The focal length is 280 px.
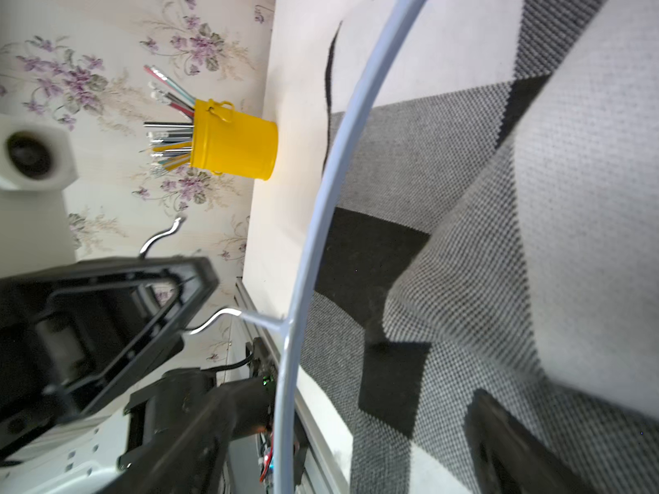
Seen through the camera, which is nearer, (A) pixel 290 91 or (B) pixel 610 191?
(B) pixel 610 191

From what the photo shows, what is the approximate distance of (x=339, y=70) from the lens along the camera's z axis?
0.249 meters

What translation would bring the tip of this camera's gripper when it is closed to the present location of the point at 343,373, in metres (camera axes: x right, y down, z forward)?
(0.006, 0.046, 0.130)

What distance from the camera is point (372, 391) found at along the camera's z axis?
0.167 metres

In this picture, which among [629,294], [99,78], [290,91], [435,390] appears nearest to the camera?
[629,294]

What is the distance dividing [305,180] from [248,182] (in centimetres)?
30.2

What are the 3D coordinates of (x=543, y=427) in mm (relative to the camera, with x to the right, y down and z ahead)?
(72, 56, 89)

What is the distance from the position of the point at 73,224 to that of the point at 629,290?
0.664m

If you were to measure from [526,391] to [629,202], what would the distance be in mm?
65

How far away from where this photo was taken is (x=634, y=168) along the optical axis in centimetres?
7.0

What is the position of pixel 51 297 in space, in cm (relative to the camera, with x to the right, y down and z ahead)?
(-12.2, 2.1, 12.8)

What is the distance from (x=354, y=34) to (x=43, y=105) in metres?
0.493

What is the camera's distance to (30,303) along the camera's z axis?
0.415 feet

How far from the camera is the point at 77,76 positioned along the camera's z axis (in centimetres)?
44.7

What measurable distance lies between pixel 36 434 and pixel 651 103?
0.808ft

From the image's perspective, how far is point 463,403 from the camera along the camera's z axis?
4.52 inches

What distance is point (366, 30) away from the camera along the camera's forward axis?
233 millimetres

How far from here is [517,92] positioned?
0.117 m

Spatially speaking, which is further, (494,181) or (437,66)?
(437,66)

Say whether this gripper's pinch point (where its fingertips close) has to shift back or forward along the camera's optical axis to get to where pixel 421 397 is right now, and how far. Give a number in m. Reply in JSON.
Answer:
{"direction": "forward", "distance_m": 0.039}

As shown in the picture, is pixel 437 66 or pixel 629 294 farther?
pixel 437 66

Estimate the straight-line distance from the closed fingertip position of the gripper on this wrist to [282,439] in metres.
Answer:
0.052

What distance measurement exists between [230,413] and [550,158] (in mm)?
135

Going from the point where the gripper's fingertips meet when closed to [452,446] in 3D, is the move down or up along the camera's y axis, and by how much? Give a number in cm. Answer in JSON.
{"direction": "down", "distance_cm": 3.1}

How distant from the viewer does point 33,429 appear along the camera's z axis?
0.411 feet

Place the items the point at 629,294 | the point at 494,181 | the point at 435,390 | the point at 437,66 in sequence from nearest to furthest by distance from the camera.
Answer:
1. the point at 629,294
2. the point at 494,181
3. the point at 435,390
4. the point at 437,66

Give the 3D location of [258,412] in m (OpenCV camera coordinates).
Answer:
(-0.085, 0.186, 0.338)
